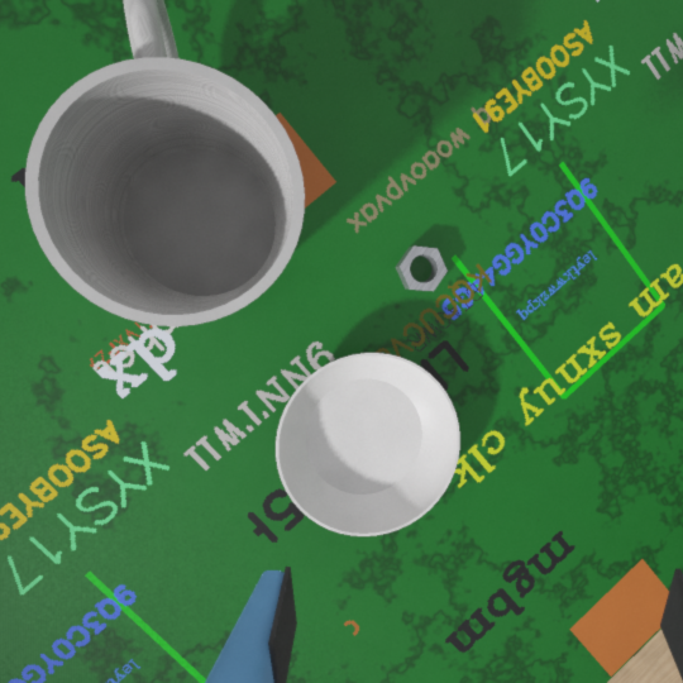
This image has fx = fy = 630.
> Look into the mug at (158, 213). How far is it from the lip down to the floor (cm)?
About 8.4 centimeters
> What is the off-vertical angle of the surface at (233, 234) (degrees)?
About 90°
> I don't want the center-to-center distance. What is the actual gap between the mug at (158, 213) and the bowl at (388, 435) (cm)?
About 4.3 centimeters
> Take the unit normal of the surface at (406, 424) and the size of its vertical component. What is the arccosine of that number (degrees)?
About 0°
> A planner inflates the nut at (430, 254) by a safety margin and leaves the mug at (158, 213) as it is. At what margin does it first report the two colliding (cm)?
About 5.2 centimeters
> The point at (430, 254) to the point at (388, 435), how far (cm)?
About 8.5 centimeters
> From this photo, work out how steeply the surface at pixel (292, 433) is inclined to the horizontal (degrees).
About 45°
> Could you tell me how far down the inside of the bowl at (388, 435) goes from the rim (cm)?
About 1.6 centimeters
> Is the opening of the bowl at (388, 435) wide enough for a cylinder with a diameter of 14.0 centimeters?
No
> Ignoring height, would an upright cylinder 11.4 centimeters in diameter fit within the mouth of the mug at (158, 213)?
No
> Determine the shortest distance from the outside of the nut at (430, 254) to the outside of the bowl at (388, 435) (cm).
About 3.2 centimeters
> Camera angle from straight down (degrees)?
About 8°
